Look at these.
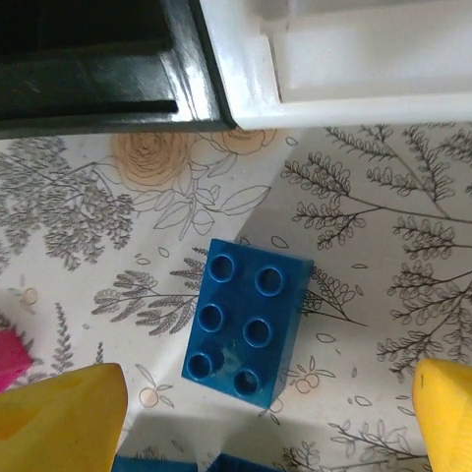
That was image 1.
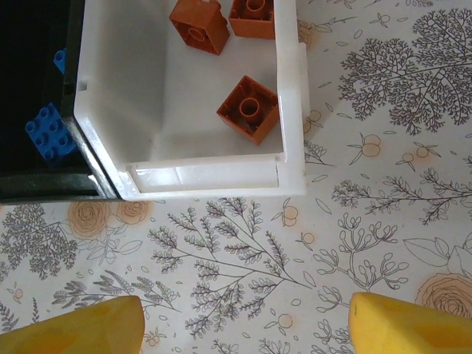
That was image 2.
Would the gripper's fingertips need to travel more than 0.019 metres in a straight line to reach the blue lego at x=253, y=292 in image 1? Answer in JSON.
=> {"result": true}
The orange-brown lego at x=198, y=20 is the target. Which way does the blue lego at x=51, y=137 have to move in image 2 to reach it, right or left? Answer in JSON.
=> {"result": "right"}
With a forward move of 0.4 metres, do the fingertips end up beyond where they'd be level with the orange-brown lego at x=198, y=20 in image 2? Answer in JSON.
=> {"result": true}
